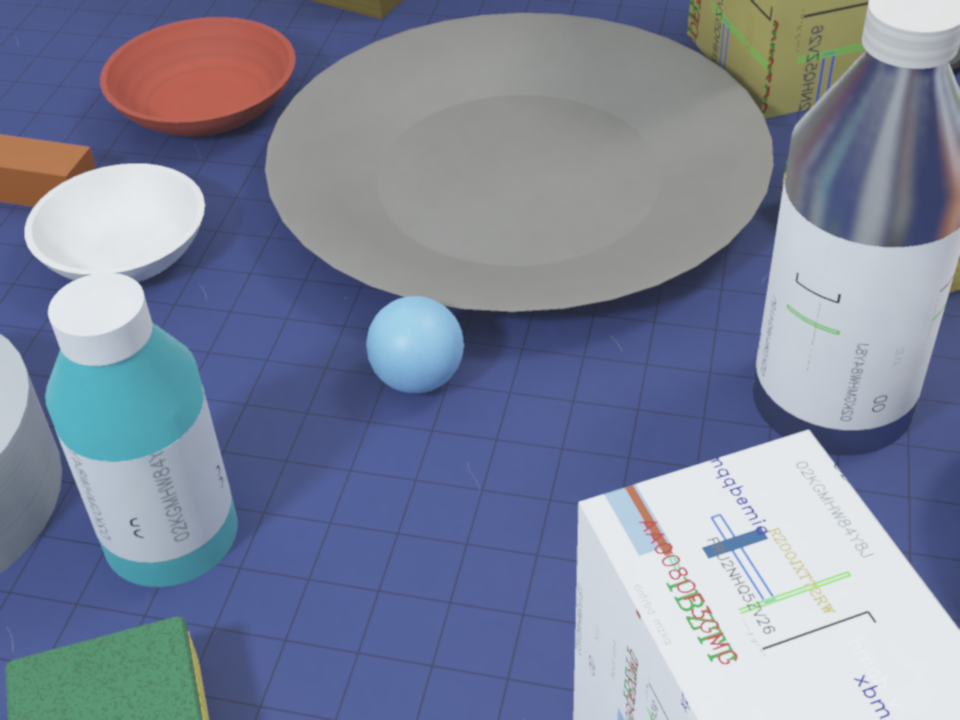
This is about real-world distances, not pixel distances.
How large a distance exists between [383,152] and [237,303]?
12.3cm

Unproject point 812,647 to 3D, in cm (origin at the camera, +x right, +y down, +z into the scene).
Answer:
(6.8, 5.9, 26.9)

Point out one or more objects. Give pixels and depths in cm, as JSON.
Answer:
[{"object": "bottle", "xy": [866, 237], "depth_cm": 43.9}]

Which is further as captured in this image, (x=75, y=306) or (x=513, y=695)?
(x=513, y=695)

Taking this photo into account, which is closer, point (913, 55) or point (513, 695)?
point (913, 55)

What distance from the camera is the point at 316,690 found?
44.7cm

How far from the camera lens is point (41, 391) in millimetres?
556

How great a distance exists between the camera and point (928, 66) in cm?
41.1

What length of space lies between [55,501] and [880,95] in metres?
0.339

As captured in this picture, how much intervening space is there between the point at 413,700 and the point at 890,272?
0.716 feet

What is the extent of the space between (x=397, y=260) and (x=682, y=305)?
12.9 centimetres

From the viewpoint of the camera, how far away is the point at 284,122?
65.3 centimetres

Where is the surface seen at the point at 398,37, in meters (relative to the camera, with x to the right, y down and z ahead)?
(-0.044, -0.174, 0.707)

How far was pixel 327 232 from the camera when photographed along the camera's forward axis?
1.961 ft

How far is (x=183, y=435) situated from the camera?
1.442 ft

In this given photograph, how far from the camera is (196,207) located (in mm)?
608

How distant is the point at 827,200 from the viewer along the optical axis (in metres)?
0.439

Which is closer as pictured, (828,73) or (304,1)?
(828,73)
